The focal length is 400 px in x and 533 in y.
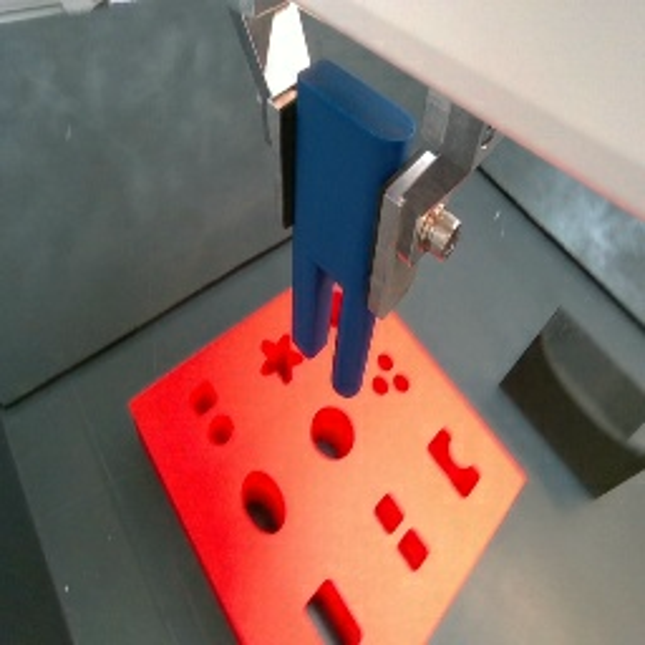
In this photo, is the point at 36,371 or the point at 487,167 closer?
the point at 36,371

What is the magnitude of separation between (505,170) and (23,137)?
0.605m

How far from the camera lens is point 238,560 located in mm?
262

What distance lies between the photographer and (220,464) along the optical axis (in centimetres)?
28.9

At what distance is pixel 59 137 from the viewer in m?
0.328

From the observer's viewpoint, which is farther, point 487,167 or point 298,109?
point 487,167

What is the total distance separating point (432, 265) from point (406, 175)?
0.419 meters

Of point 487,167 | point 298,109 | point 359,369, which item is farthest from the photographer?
point 487,167

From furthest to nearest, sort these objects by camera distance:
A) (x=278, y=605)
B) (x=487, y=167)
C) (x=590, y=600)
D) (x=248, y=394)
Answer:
(x=487, y=167)
(x=590, y=600)
(x=248, y=394)
(x=278, y=605)

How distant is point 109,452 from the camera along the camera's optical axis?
32.8cm

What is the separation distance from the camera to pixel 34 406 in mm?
334

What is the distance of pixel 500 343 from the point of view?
0.461 metres

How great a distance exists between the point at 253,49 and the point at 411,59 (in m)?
0.058

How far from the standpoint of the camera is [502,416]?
1.357 feet

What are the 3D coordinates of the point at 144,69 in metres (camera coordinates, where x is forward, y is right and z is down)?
(0.361, -0.157, -0.178)

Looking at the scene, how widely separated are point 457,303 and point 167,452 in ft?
1.154

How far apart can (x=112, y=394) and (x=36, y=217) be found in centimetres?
12.6

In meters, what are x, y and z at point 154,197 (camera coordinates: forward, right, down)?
(0.376, -0.153, -0.092)

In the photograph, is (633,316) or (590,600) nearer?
(590,600)

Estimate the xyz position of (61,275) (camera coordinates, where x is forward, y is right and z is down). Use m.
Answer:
(0.338, -0.219, -0.032)

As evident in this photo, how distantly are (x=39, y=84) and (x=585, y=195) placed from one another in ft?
2.107

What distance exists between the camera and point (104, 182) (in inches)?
13.80

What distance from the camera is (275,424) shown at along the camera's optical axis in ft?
1.020
